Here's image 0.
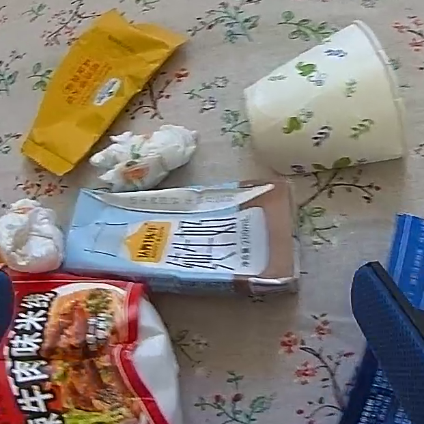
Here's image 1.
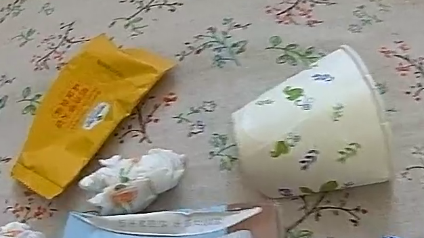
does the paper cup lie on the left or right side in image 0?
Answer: right
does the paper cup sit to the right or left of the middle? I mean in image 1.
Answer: right
